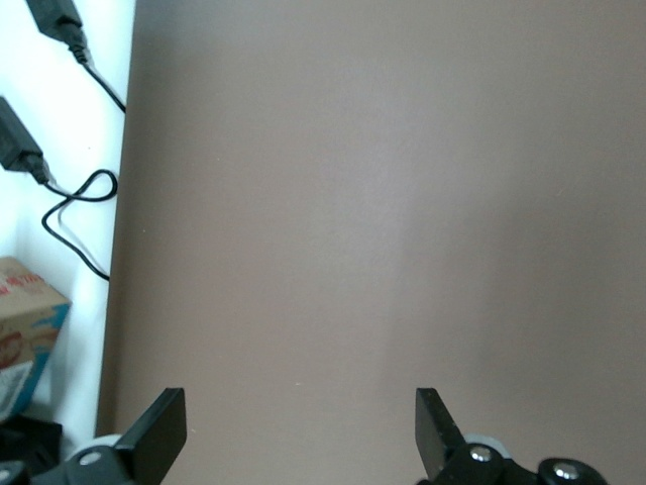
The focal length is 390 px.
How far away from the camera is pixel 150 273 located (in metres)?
0.507

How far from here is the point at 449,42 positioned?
39.3 centimetres

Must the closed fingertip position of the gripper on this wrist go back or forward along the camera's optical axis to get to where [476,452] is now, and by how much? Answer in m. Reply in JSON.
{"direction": "back", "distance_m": 0.061}

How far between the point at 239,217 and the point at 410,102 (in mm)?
232

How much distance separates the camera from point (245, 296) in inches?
18.72

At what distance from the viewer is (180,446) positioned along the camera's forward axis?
147mm

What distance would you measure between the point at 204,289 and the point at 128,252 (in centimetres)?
12.1

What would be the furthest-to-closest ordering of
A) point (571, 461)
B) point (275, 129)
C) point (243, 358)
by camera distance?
1. point (243, 358)
2. point (275, 129)
3. point (571, 461)

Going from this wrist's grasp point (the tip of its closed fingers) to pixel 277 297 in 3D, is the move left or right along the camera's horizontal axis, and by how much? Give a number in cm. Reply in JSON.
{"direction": "left", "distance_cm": 4.8}

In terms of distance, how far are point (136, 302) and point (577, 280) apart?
20.41 inches

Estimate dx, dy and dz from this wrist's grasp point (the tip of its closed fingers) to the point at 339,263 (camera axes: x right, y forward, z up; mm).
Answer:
(26, 277, 44)

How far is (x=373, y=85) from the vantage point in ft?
1.365

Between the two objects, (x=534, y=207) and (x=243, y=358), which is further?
(x=243, y=358)

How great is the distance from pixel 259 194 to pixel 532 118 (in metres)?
0.298

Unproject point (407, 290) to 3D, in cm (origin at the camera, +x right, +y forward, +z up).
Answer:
(8.8, 42.5, -4.7)

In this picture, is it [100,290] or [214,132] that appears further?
[100,290]

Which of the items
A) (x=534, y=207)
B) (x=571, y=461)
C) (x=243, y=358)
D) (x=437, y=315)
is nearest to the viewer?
(x=571, y=461)

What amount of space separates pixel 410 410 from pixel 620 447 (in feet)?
0.666

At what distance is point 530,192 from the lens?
1.264 feet

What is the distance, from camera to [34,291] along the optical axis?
0.490 meters

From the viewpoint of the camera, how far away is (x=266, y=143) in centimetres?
45.2

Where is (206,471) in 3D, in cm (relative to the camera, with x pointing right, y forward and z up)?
(-15.8, 51.2, -29.6)

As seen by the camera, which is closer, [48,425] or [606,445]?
[606,445]

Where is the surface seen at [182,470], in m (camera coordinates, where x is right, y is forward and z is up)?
(-0.194, 0.522, -0.300)

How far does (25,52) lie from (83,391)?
449 mm

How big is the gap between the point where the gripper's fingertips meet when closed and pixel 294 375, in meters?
0.318

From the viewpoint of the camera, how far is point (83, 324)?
20.26 inches
